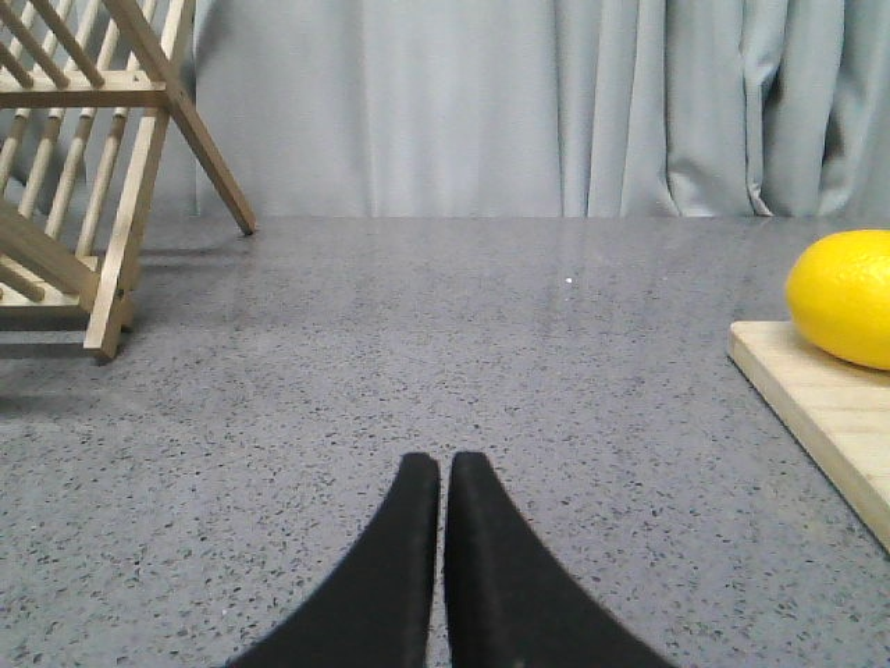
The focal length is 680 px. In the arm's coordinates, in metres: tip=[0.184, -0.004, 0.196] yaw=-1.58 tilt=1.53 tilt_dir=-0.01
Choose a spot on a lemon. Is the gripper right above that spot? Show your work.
Lemon: pixel (847, 295)
Where the gripper would land: below the picture
Gap right in the picture: about 0.184 m
Gap up in the picture: about 0.193 m
Picture right, in the arm's axes = (cos(yaw), sin(yaw)) = (cos(-1.58), sin(-1.58)) = (-0.009, -1.000)
Picture up, in the arm's axes = (-sin(yaw), cos(yaw)) = (1.000, -0.009)
Move = gap right * picture right + gap up * picture up = 0.184 * (-0.009, -1.000) + 0.193 * (1.000, -0.009) = (0.191, -0.186) m
New position = tip + move = (0.184, -0.004) + (0.191, -0.186) = (0.375, -0.190) m
Distance to move = sqrt(0.191^2 + (-0.186)^2) = 0.267 m
Lined up (within 0.02 m)? 0.267 >= 0.02, so no
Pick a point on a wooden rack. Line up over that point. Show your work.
Wooden rack: pixel (135, 192)
Where the gripper would land: below the picture
Gap right in the picture: about -0.184 m
Gap up in the picture: about 0.326 m
Picture right, in the arm's axes = (cos(yaw), sin(yaw)) = (cos(-1.58), sin(-1.58)) = (-0.009, -1.000)
Picture up, in the arm's axes = (-sin(yaw), cos(yaw)) = (1.000, -0.009)
Move = gap right * picture right + gap up * picture up = -0.184 * (-0.009, -1.000) + 0.326 * (1.000, -0.009) = (0.328, 0.181) m
New position = tip + move = (0.184, -0.004) + (0.328, 0.181) = (0.512, 0.177) m
Distance to move = sqrt(0.328^2 + 0.181^2) = 0.375 m
Lined up before moving (within 0.02 m)? 0.375 >= 0.02, so no
